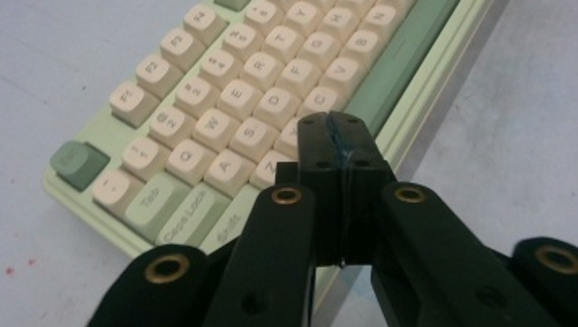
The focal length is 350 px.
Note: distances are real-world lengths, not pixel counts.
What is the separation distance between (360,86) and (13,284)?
199mm

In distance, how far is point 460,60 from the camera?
0.184 meters

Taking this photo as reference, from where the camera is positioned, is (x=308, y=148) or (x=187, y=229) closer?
(x=308, y=148)

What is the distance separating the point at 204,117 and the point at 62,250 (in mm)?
105

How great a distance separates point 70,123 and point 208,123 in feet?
0.399

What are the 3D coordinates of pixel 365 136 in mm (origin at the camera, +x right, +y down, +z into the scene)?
(22, -8, 99)

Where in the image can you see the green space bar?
(407, 47)

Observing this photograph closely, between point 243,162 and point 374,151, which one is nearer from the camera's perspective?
point 374,151

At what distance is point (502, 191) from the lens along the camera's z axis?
5.85 inches

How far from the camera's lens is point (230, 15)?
0.198 m

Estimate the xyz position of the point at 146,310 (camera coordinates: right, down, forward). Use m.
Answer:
(-0.022, 0.022, 0.055)

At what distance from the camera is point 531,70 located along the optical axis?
172 millimetres

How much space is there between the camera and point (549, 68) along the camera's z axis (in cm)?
17.0

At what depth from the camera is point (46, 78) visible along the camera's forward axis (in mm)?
257

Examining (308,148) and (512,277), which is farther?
(308,148)

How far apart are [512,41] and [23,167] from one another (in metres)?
0.292

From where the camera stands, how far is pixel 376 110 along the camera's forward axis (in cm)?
14.9

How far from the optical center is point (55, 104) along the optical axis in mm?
242
